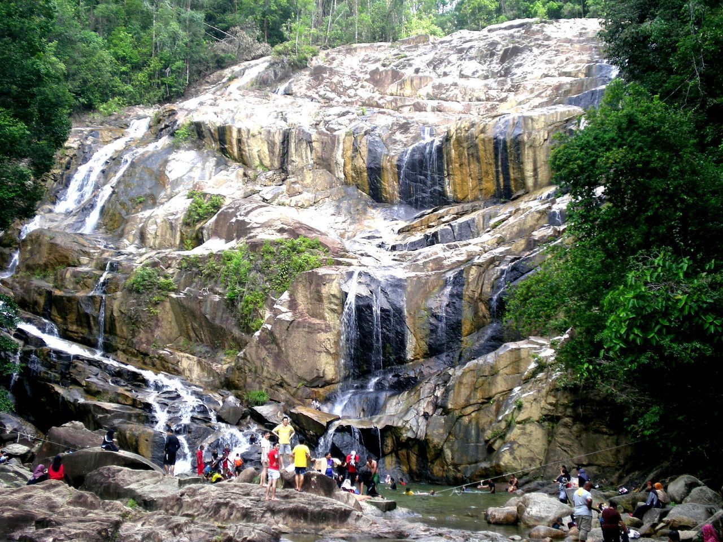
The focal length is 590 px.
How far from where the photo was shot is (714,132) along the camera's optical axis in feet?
52.7

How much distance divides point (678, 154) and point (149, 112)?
132 ft

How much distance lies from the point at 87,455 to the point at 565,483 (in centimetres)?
1220

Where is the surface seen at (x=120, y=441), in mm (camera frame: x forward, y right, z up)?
(19859, -8046, -5688)

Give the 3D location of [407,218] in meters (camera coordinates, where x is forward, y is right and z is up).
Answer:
(33.66, 2.61, 2.96)

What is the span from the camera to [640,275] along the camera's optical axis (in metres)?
11.9

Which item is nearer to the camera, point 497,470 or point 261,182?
point 497,470

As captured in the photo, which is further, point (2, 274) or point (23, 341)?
point (2, 274)

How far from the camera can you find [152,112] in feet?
148

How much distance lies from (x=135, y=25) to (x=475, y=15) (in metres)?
30.7

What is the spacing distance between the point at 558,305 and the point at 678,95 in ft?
24.8

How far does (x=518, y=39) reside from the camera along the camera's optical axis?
43.6 m

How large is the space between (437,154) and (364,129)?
571 centimetres

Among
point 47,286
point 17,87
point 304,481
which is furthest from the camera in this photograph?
point 47,286

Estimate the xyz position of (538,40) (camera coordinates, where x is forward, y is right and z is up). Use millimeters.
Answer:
(42781, 12740, 16560)

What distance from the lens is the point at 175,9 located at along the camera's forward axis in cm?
5256

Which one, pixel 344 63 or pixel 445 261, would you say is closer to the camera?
pixel 445 261

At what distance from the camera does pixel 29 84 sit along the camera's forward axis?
77.7 feet

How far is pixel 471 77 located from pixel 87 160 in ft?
87.3

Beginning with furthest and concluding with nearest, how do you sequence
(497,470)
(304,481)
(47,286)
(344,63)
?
(344,63) → (47,286) → (497,470) → (304,481)

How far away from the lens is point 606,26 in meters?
24.1

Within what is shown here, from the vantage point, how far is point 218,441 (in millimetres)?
20938

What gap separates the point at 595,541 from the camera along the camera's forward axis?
10.9 meters
